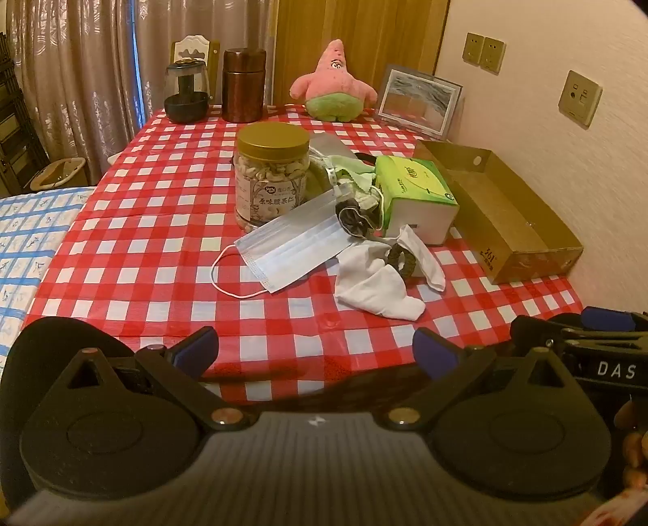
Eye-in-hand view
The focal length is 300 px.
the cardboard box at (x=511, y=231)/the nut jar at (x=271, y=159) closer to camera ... the nut jar
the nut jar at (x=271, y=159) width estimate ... 9 cm
